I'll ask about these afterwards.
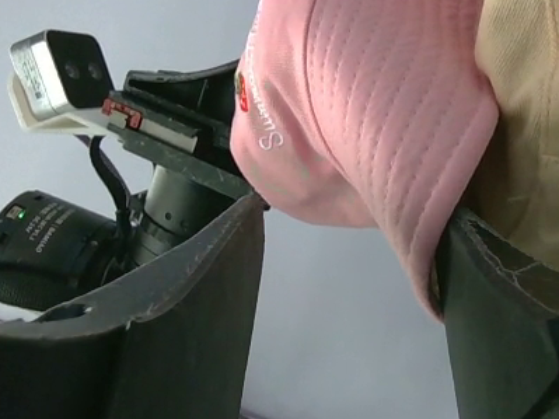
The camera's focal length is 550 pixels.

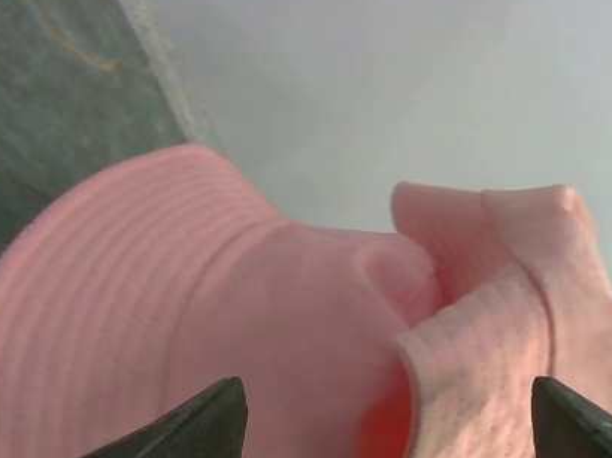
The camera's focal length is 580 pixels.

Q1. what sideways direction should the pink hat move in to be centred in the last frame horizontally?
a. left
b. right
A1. b

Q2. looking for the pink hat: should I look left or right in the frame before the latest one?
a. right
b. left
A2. a

